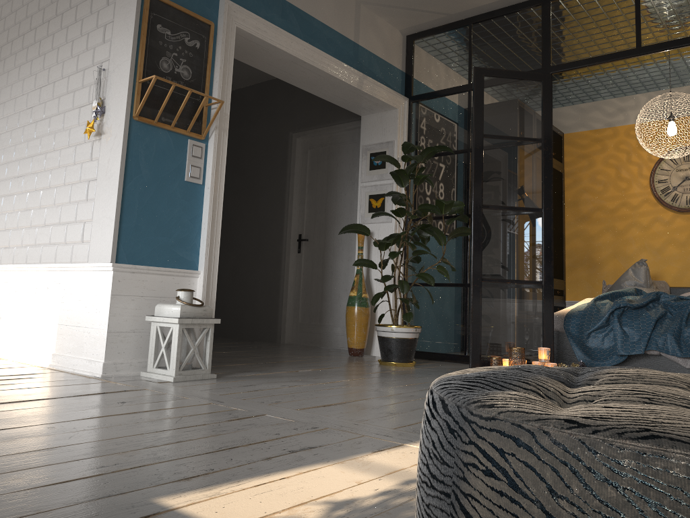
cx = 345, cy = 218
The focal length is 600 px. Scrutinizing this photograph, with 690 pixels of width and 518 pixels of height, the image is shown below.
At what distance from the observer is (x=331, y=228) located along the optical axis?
20.5 ft

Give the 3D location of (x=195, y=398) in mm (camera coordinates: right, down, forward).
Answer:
(-646, 778, 2580)

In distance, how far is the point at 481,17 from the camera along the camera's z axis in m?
5.21

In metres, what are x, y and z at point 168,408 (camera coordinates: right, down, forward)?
(-0.68, 0.74, 2.32)

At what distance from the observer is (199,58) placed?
12.2 feet

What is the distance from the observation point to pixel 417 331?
444 centimetres

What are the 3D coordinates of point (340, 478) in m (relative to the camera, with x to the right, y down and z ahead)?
(-0.01, 0.65, 1.49)

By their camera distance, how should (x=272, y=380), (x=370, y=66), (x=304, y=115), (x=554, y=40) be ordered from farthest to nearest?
(x=304, y=115), (x=370, y=66), (x=554, y=40), (x=272, y=380)

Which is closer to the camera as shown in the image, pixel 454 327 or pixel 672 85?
pixel 454 327

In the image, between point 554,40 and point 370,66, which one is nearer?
point 554,40

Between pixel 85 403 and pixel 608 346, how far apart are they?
12.3 feet

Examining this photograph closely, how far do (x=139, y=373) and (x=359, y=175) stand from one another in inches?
117

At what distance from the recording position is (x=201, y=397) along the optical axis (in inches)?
103

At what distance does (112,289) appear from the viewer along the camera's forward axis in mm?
3184

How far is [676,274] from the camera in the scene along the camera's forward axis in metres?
6.36

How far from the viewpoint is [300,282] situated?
639 centimetres

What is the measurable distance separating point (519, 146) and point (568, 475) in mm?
4359

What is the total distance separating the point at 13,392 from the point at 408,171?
3.21 m

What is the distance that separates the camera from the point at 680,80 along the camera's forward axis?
21.0ft

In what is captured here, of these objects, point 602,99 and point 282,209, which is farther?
point 602,99

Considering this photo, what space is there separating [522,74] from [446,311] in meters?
2.02

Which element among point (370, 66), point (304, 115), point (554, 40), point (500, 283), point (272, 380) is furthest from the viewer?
point (304, 115)

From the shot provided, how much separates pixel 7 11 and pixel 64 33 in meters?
1.08
